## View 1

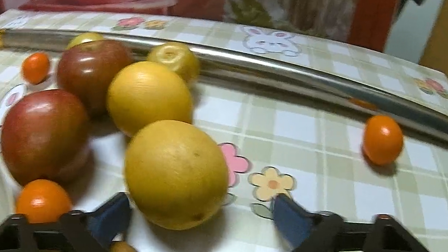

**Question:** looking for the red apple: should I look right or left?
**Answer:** left

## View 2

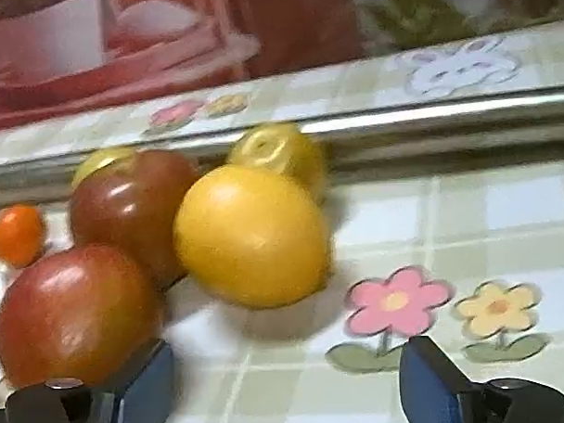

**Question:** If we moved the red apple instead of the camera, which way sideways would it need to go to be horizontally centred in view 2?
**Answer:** right

